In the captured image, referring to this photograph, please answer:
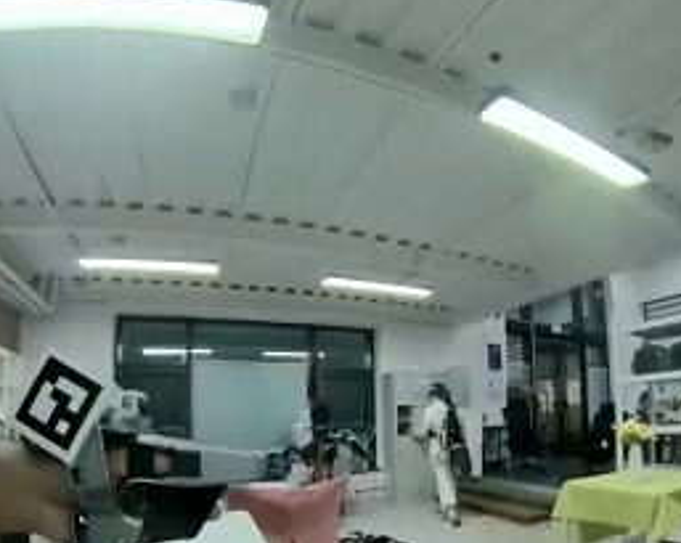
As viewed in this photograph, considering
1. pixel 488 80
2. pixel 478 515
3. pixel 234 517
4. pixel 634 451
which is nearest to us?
pixel 234 517

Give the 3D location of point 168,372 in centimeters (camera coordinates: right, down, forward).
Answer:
(-225.2, 118.6, 497.1)

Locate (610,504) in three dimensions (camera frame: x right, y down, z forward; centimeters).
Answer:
(128.1, 103.2, 138.5)

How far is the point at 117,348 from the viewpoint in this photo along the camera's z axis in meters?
4.881

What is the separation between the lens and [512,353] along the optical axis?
5616 mm

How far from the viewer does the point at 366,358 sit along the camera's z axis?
5757 mm

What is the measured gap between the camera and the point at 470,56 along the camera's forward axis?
77.57 inches

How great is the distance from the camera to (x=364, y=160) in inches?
111.92

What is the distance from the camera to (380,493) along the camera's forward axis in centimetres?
478.7

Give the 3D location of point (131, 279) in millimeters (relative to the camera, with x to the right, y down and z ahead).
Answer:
(-2519, -9, 4790)

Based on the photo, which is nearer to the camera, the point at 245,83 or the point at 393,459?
the point at 245,83

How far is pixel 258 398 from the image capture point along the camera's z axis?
17.032ft

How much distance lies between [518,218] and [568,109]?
4.469 ft

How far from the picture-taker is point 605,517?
4.526 ft

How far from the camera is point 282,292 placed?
18.118ft

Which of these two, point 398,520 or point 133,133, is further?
point 398,520

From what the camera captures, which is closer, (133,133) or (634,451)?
(634,451)

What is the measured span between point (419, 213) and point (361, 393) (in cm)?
309.1

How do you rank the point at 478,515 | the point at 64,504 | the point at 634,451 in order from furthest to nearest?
1. the point at 478,515
2. the point at 634,451
3. the point at 64,504

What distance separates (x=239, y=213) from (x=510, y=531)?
3805 millimetres

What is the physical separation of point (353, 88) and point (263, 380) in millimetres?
4072

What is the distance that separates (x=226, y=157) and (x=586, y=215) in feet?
9.507

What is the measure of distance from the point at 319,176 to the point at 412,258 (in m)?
1.489
